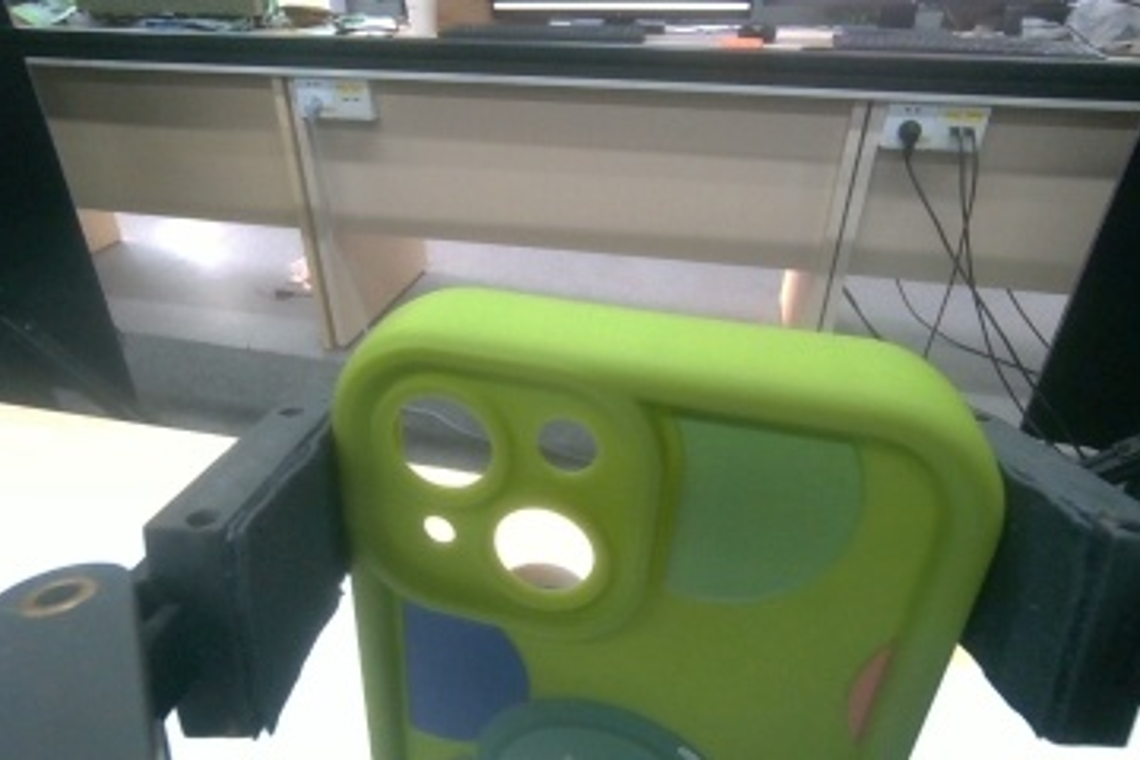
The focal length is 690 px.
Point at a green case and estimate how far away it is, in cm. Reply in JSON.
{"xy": [682, 593], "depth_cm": 8.4}
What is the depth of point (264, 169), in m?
1.577
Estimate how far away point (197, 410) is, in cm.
159.5
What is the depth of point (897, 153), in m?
1.289
